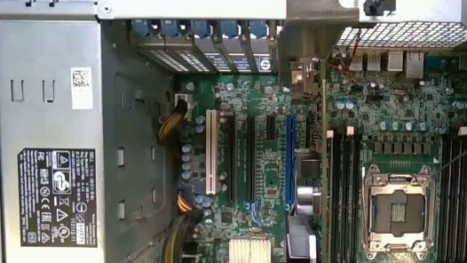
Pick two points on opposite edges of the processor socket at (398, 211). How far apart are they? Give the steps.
Actual size ≈ 8.1 cm
Edge pixels: (397, 250), (399, 174)
Size in the image = √((399 - 397)² + (250 - 174)²) = 76 px
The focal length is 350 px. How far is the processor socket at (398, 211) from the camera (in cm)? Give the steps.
Depth = focal length · actual size / size in the image = 350 · 8.1 / 76 = 37.3 cm
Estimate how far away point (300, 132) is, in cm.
36.5
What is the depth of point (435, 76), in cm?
36.1
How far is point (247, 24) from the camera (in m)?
0.242
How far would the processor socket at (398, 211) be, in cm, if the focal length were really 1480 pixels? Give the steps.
Depth = focal length · actual size / size in the image = 1480 · 8.1 / 76 = 157.7 cm
